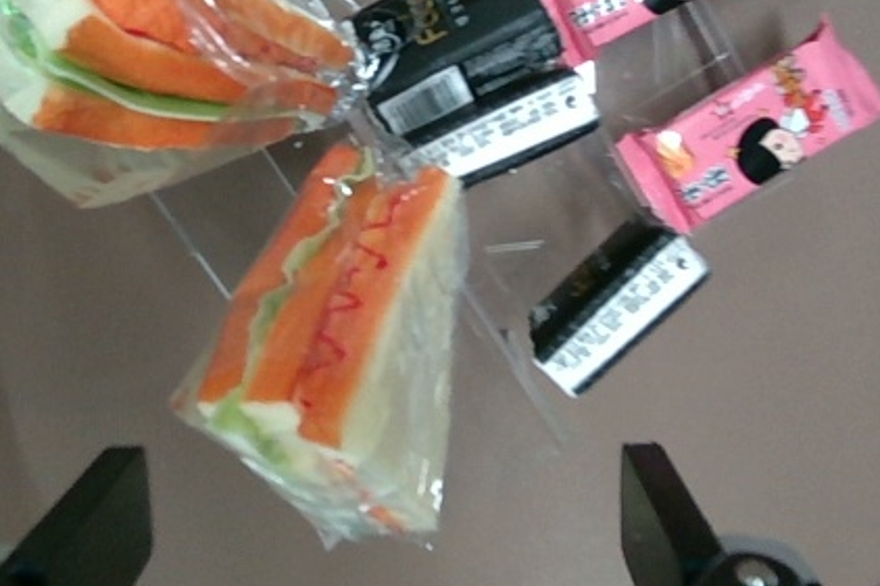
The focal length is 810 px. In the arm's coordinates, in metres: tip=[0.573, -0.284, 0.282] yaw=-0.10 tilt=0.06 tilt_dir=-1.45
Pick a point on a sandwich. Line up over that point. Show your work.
Sandwich: pixel (340, 338)
Where the gripper would land: (404, 334)
Gap right in the image ≈ -0.016 m
Gap up in the image ≈ 0.001 m
Image right, in the arm's axes = (cos(yaw), sin(yaw)) = (cos(-0.10), sin(-0.10)) = (0.995, -0.100)
Image up, in the arm's axes = (-sin(yaw), cos(yaw)) = (0.100, 0.995)
Move = gap right × image right + gap up × image up = -0.016 × (0.995, -0.100) + 0.001 × (0.100, 0.995) = (-0.016, 0.003) m
New position = tip + move = (0.573, -0.284) + (-0.016, 0.003) = (0.557, -0.281) m
Distance to move = √((-0.016)² + 0.003²) = 0.016 m
Lined up before the move (within 0.02 m)? 0.016 < 0.02, so yes
